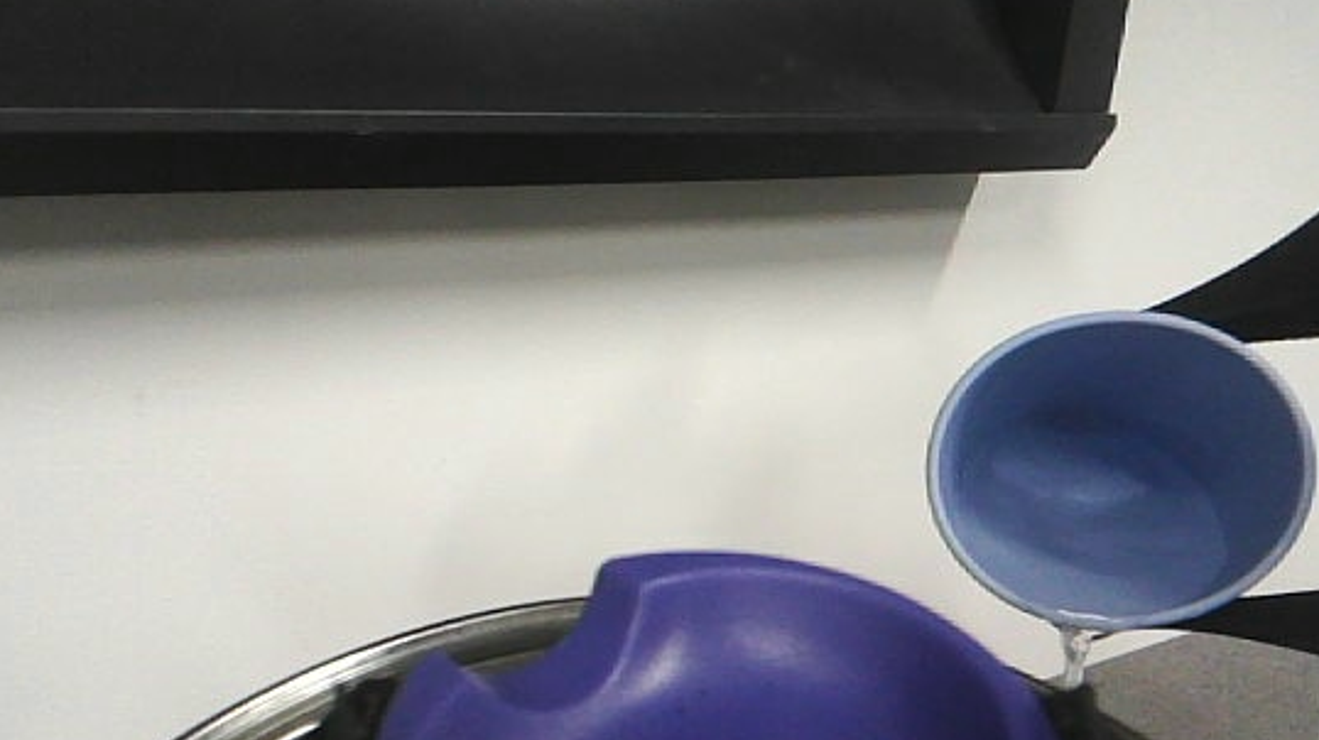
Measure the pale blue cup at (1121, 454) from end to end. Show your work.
Real span ≈ 7.6 cm
Edges: (1121, 312), (1121, 628)
Apparent span = 628 - 312 = 316 px
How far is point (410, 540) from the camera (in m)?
0.466
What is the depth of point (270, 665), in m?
0.451
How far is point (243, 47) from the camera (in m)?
0.345
